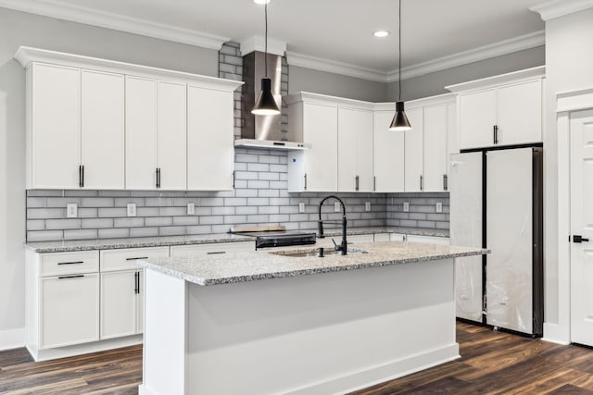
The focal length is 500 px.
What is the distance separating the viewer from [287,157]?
226 inches

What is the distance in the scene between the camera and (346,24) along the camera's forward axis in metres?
4.77

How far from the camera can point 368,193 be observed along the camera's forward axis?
21.4 feet

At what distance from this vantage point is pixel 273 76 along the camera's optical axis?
529cm

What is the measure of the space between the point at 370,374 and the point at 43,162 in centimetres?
296

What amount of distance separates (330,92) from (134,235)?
116 inches

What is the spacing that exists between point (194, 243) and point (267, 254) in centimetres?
133

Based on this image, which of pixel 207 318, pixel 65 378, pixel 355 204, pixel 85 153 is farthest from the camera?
pixel 355 204

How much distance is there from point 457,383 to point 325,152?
300 centimetres

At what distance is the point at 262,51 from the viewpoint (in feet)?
17.1

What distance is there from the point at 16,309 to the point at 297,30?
359 centimetres

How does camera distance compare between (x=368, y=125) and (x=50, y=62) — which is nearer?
(x=50, y=62)

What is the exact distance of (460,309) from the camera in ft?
16.3

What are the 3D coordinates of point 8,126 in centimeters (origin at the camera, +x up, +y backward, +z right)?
(59, -412, -239)

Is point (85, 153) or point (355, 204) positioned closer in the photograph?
point (85, 153)

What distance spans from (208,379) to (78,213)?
2.41 metres

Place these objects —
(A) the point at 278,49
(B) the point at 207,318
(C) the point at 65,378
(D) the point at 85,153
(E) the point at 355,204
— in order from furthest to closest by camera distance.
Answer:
(E) the point at 355,204, (A) the point at 278,49, (D) the point at 85,153, (C) the point at 65,378, (B) the point at 207,318

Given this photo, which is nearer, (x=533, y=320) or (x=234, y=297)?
(x=234, y=297)

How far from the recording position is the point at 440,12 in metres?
4.44

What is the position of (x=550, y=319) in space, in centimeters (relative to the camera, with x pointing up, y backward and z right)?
(-107, -433, 222)

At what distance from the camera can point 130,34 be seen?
4.67 meters

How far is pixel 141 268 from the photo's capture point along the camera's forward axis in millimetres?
4180

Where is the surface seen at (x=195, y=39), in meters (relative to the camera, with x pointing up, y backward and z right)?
(1.60, -5.01, -1.02)
